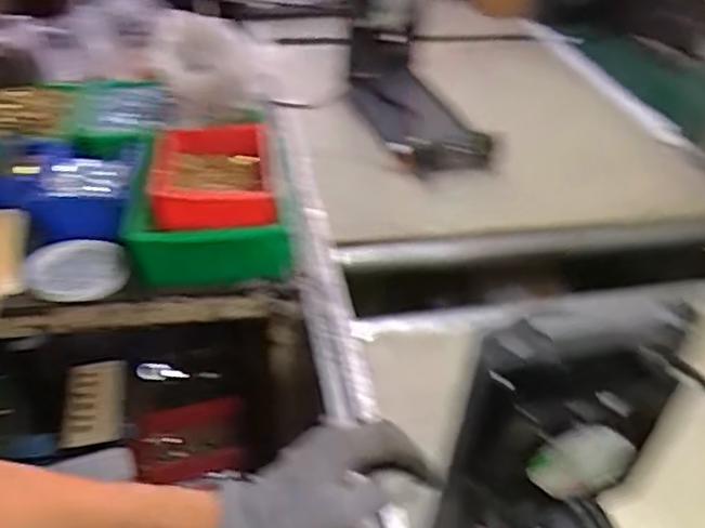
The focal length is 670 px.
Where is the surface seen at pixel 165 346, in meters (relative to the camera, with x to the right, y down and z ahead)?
(-0.314, 0.139, 1.128)

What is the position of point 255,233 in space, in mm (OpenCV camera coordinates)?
(-104, -33, 717)

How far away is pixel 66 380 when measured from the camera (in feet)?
3.47

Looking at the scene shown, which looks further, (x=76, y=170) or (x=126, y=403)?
(x=126, y=403)

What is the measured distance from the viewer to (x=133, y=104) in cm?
95.5

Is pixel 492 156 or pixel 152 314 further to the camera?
pixel 492 156

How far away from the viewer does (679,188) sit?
951mm

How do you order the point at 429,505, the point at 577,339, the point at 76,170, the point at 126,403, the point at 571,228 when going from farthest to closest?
the point at 126,403
the point at 571,228
the point at 76,170
the point at 429,505
the point at 577,339

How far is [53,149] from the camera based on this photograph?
0.86 m

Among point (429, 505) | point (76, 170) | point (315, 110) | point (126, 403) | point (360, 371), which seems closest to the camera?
point (429, 505)

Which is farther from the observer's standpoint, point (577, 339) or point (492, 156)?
point (492, 156)

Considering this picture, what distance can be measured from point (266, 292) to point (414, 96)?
61.3cm

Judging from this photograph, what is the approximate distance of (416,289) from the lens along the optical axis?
2.946ft

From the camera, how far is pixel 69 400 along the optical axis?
1.04 meters

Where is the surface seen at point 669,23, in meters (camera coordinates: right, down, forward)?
(0.825, -0.626, 1.747)

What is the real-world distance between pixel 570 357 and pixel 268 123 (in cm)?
59.0

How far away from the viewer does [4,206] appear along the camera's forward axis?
2.624 ft

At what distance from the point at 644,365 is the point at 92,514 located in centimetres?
36.0

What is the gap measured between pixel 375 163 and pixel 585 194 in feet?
1.00

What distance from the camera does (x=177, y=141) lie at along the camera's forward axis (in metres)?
0.88

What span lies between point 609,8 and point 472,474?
61.69 inches

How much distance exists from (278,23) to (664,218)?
0.97 meters

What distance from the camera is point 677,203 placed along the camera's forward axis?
0.94 meters
